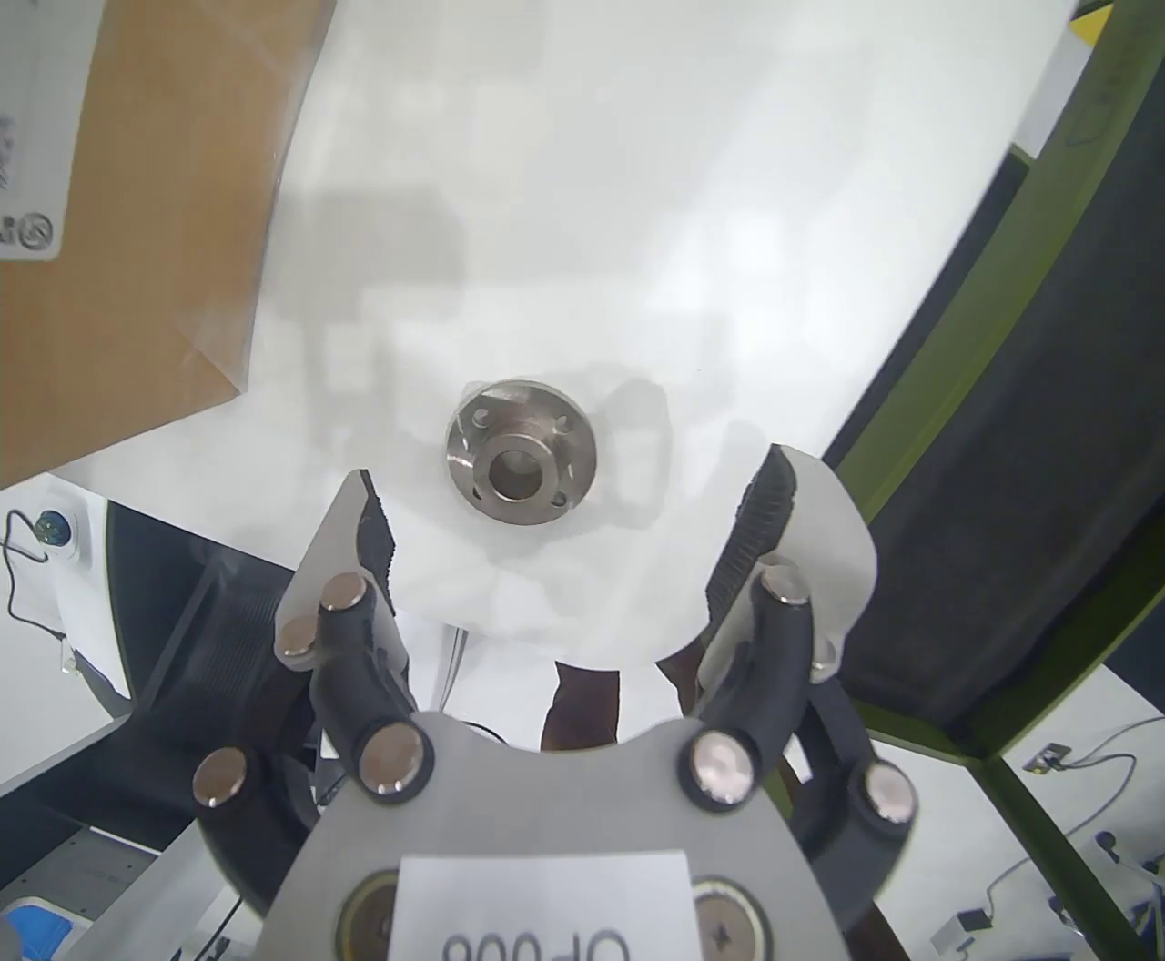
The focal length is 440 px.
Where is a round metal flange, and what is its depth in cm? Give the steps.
Position in the image: (520, 445)
Endpoints: (446, 452), (595, 452)
Apparent span = 595 − 446 = 149 px
True span ≈ 5.5 cm
Distance from the camera = focal length × true span / apparent span = 440 × 5.5 / 149 = 16.2 cm
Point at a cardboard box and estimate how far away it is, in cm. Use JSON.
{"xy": [123, 335], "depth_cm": 10.9}
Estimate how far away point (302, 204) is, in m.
0.14
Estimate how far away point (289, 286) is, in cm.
15.4
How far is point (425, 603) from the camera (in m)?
0.20
